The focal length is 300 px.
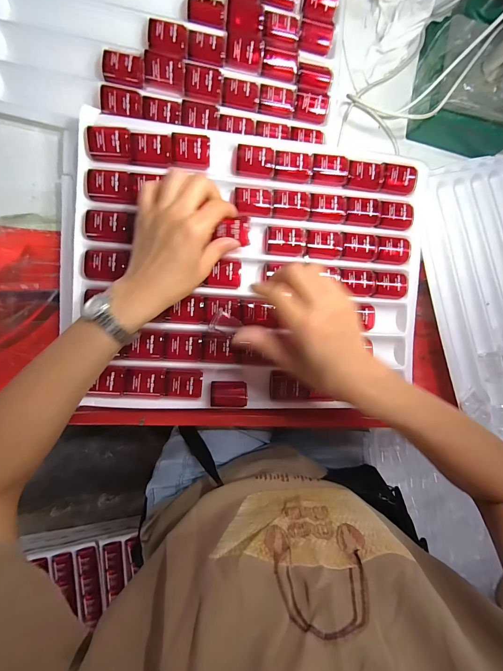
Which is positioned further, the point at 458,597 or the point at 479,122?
the point at 479,122

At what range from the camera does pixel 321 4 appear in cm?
36.0

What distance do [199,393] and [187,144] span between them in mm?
267

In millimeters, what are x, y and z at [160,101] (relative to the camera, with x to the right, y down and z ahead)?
(-100, -259, 329)

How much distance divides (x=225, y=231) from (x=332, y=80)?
243 millimetres

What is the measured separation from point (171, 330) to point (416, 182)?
33.6 centimetres

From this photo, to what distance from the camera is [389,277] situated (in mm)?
354

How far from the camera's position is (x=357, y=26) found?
386mm

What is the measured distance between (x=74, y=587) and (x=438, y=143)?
97.3 cm

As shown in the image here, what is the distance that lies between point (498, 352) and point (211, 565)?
1.344ft

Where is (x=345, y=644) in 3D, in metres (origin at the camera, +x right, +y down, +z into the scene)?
(0.056, 0.182, 0.175)

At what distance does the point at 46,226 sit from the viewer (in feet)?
1.120

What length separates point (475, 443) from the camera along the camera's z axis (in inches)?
10.64

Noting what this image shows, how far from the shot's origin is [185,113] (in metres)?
0.335

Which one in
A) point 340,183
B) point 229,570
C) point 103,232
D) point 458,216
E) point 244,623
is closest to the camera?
point 244,623

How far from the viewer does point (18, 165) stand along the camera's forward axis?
33.4cm

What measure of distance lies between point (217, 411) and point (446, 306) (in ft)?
1.062

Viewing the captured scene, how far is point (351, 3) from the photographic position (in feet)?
1.256

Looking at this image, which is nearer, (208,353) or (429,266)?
(208,353)

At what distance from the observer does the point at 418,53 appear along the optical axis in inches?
15.75

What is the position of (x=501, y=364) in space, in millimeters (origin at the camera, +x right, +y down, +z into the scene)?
(317, 36, 379)

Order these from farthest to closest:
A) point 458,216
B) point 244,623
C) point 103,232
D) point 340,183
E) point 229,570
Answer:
point 458,216 > point 340,183 > point 103,232 > point 229,570 > point 244,623

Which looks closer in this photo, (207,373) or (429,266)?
(207,373)
